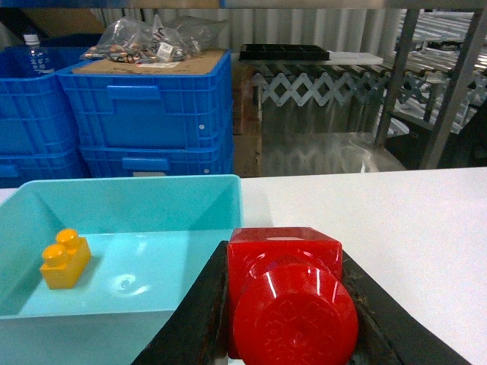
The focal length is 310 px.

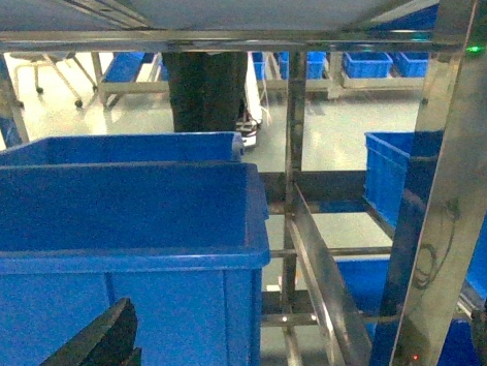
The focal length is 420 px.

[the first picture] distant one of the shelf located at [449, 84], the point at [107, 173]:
The shelf located at [449, 84]
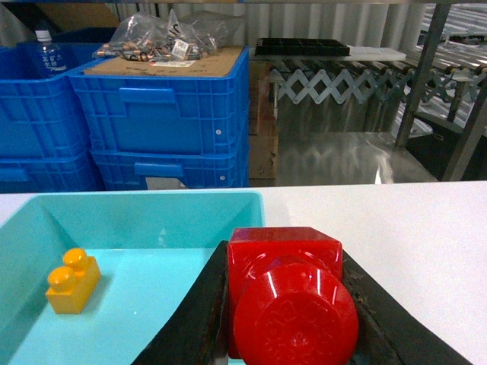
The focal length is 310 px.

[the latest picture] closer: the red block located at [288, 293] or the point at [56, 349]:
The red block located at [288, 293]
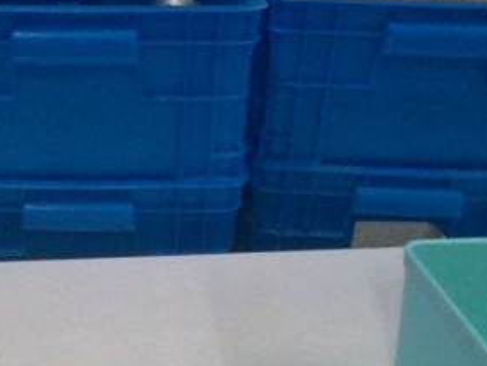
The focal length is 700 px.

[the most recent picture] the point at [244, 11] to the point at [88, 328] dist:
28.6 cm
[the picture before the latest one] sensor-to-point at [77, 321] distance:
36.4 cm
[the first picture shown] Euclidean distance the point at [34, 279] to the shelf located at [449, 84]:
118.7 cm
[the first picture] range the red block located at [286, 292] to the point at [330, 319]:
1.1 cm
